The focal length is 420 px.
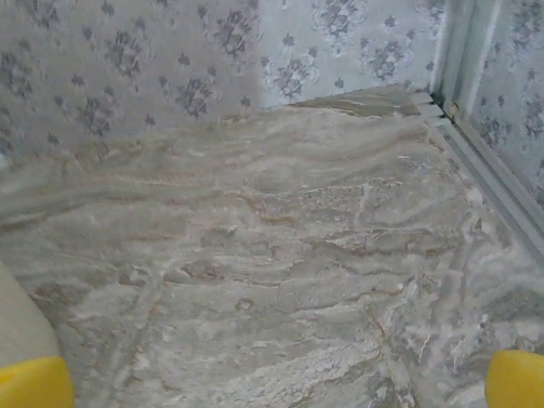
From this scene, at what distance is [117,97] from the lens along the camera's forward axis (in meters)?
0.477

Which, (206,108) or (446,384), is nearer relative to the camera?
(446,384)

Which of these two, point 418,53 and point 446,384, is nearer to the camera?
point 446,384

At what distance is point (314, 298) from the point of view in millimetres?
332

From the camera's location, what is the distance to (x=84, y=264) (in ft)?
1.249

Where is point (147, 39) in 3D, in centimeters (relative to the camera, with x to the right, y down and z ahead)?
(-12.8, -17.0, 43.9)

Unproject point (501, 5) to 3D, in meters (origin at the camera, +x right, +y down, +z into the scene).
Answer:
(0.233, -0.201, 0.429)

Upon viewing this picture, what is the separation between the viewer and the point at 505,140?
1.512 ft

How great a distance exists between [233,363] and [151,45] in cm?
32.9

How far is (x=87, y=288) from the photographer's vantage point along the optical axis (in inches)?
14.22

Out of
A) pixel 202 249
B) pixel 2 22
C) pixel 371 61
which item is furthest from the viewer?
pixel 371 61

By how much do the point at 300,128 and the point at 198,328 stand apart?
25.9 centimetres

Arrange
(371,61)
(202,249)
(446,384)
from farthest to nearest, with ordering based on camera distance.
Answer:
(371,61)
(202,249)
(446,384)

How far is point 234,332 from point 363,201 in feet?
0.564

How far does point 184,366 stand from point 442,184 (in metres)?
0.283

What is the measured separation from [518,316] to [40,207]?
45.1 cm

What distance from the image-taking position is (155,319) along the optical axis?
1.095 ft

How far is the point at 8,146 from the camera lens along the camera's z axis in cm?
49.4

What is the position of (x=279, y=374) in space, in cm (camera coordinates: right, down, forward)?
(0.5, 12.0, 29.2)

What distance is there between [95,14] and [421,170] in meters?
0.354

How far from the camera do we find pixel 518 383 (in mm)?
81

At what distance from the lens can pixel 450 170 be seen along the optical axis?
0.414 metres

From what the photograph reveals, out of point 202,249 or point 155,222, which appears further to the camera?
point 155,222
